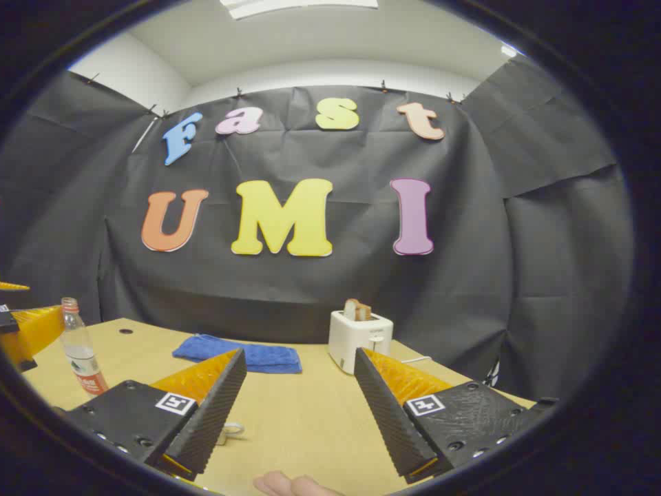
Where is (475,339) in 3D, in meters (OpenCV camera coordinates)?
(0.583, 0.395, 0.651)

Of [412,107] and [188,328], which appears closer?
[188,328]

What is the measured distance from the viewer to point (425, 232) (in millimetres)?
718

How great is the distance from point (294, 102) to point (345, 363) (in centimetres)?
129.8

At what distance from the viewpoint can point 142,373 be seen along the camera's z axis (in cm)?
28.5

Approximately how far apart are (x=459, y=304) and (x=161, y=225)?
1.229m

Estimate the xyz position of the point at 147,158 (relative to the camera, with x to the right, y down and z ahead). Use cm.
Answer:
(-98.3, -58.4, 79.7)

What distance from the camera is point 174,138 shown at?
33.57 inches

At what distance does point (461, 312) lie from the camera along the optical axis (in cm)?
67.9

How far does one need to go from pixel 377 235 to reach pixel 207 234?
612 millimetres

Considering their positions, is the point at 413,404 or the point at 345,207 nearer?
the point at 413,404

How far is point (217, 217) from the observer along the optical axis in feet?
2.438

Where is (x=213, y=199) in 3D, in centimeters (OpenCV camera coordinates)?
(-45.5, -22.3, 76.3)

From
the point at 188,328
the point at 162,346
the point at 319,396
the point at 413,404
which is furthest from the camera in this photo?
the point at 188,328

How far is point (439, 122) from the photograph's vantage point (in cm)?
80.9

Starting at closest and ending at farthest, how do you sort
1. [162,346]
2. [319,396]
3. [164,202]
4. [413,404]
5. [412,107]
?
[413,404], [319,396], [162,346], [164,202], [412,107]

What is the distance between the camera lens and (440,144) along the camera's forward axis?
30.62 inches

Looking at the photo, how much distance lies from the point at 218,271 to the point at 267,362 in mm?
398

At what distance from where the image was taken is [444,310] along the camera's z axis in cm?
68.9

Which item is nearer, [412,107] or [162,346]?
[162,346]

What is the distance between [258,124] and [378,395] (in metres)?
1.158

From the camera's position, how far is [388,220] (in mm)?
740

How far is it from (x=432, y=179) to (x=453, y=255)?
1.082 ft
